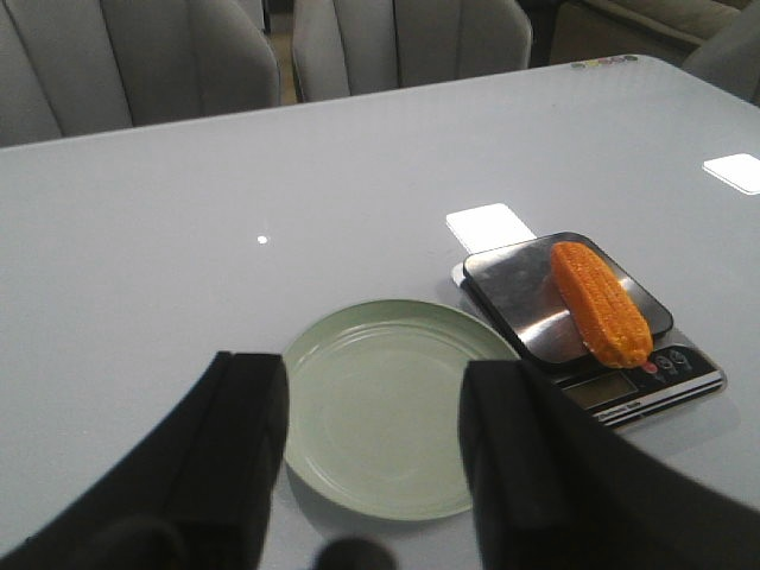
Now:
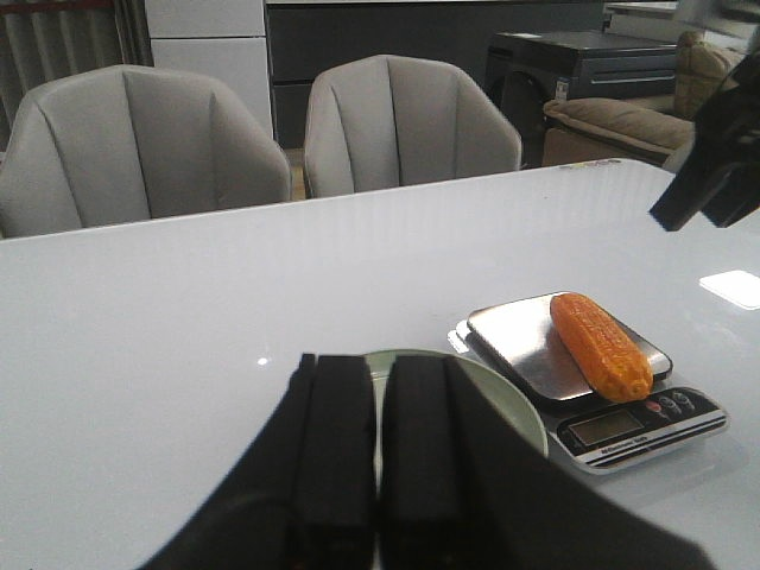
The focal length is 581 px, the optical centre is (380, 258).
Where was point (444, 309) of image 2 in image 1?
[441, 245]
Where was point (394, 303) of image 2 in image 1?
[388, 237]
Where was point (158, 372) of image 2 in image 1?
[143, 317]
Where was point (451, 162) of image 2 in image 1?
[455, 51]
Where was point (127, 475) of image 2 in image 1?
[115, 435]
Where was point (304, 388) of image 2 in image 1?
on the gripper
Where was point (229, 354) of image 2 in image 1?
[216, 297]
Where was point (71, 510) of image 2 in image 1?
[61, 473]
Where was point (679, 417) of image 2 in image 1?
[675, 379]
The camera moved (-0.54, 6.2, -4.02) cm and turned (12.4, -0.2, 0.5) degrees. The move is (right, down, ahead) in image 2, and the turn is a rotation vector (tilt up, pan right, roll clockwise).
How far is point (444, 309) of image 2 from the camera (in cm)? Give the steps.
Match in image 1: (441, 245)
Lens distortion: small
With the camera's turn undone = (441, 245) rotated by (-12.4, 0.2, -0.5) degrees = (445, 372)
Parallax in y = 372 - 309 = 63 px
Pixels from centre = 372 - 258 = 114 px
Depth = (focal length * move down - pixels from centre * move ahead) / parallax = (581 * 6.2 - 114 * (-4.02)) / 63 = (3602.2 - (-458.28)) / 63 = 4060.48 / 63 = 64.5 cm
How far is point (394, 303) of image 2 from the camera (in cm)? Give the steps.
Match in image 1: (388, 237)
Lens distortion: small
With the camera's turn undone = (388, 237) rotated by (-12.4, 0.2, -0.5) degrees = (391, 364)
Parallax in y = 364 - 303 = 61 px
Pixels from centre = 364 - 258 = 106 px
Depth = (focal length * move down - pixels from centre * move ahead) / parallax = (581 * 6.2 - 106 * (-4.02)) / 61 = (3602.2 - (-426.12)) / 61 = 4028.32 / 61 = 66.0 cm
